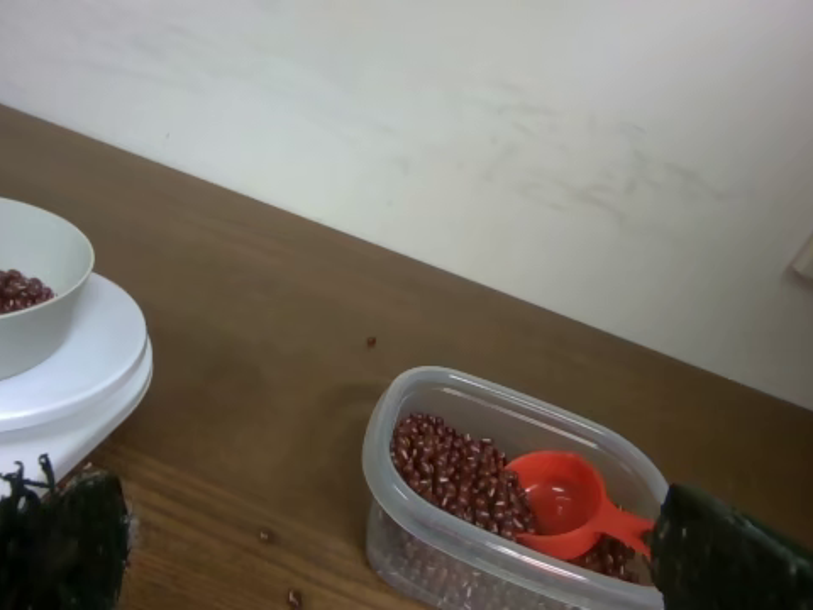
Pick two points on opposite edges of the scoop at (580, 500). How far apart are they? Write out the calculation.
Actual span ~ 5.3 cm
Opposite edges: (580, 457), (582, 555)
Span in pixels = sqrt((582 - 580)**2 + (555 - 457)**2) = 98 px
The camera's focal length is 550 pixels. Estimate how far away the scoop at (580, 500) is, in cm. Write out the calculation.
Depth = focal length * actual span / span in pixels = 550 * 5.3 / 98 = 29.7 cm
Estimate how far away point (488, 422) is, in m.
0.32
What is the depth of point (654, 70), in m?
0.51
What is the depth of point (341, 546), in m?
0.29
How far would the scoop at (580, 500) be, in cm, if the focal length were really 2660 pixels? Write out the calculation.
Depth = focal length * actual span / span in pixels = 2660 * 5.3 / 98 = 143.9 cm
